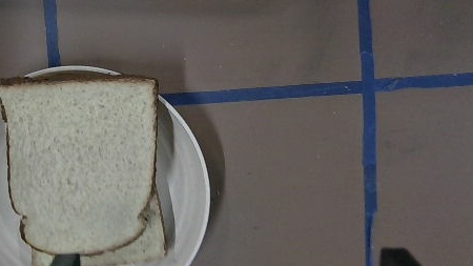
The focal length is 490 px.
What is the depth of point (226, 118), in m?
0.39
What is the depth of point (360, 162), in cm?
38.7
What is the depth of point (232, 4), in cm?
37.9
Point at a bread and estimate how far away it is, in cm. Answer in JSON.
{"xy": [80, 131], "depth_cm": 34.4}
